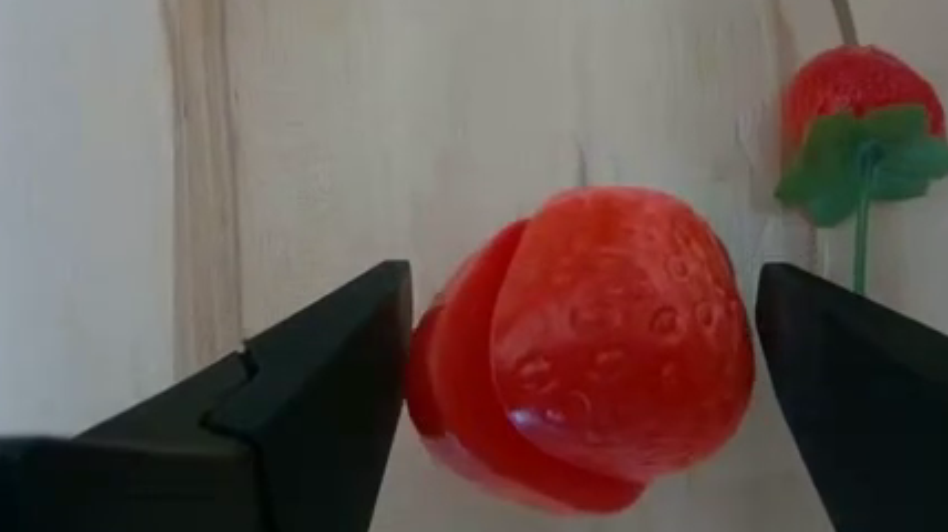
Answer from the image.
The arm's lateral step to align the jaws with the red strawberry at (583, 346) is 3 mm left.
